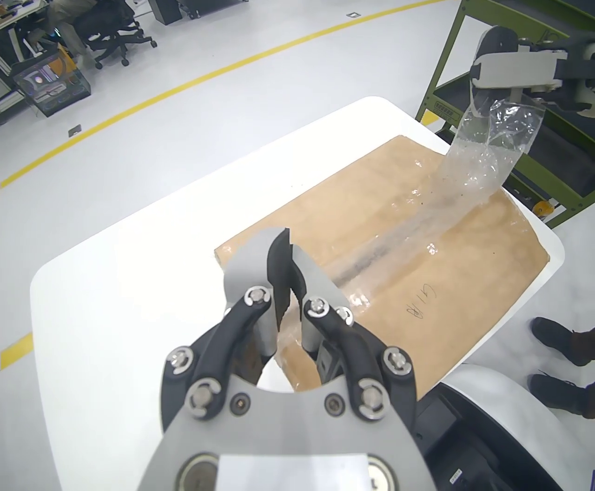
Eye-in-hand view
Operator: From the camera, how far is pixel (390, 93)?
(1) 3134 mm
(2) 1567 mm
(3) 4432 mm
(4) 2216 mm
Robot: (2) 1567 mm
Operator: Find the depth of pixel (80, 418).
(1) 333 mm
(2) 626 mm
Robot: (1) 333 mm
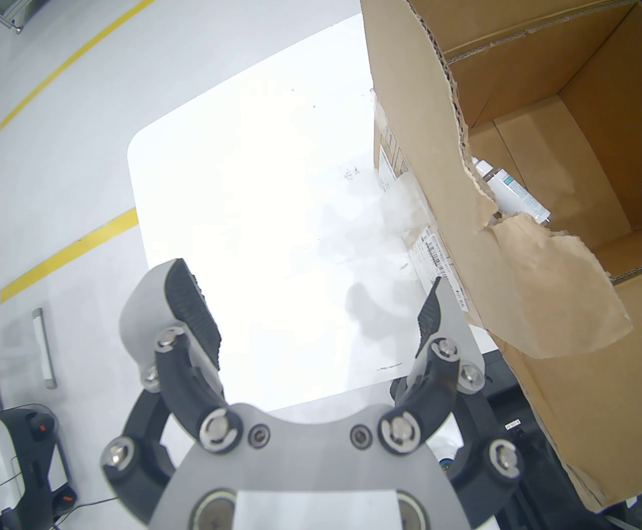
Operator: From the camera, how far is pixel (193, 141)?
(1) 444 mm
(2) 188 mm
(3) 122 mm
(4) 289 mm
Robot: (1) 444 mm
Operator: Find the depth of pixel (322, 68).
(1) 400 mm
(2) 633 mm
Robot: (1) 400 mm
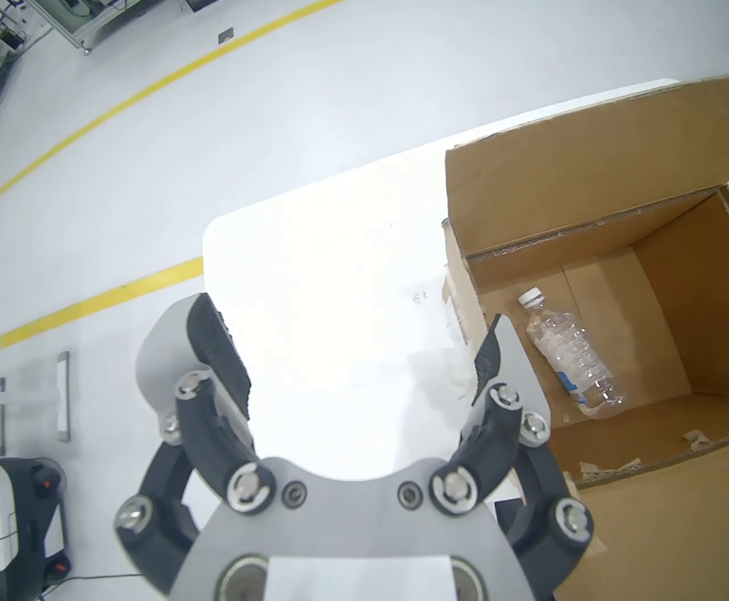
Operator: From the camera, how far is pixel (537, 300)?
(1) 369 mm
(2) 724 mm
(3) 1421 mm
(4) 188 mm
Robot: (1) 369 mm
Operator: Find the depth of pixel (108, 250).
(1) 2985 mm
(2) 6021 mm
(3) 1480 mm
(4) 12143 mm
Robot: (3) 1480 mm
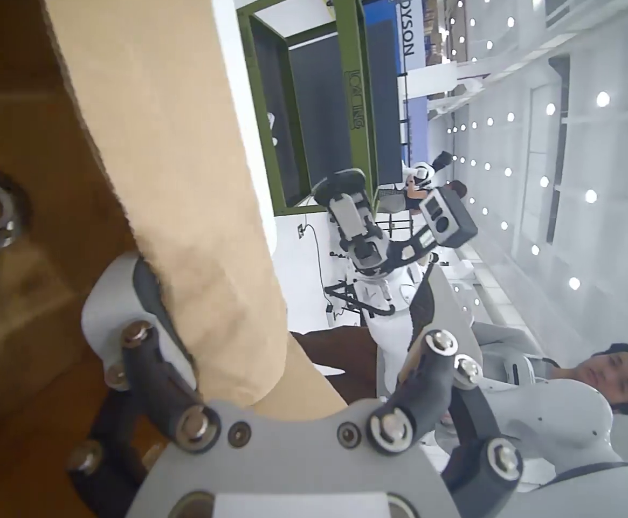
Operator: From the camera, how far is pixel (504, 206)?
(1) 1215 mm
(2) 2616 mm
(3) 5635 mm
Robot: (3) 5635 mm
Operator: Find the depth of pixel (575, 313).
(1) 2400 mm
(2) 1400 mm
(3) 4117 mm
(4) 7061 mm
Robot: (3) 4117 mm
